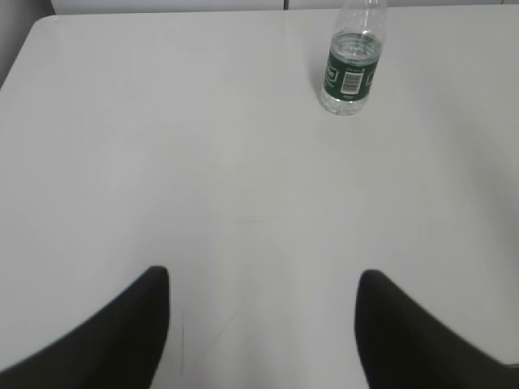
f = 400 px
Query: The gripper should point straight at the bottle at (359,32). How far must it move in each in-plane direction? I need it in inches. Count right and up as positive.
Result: (4.1, 2.6)
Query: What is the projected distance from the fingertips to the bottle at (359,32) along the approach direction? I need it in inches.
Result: 14.3
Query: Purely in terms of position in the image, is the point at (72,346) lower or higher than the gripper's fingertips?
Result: lower
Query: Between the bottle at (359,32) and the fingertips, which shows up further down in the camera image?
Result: the fingertips
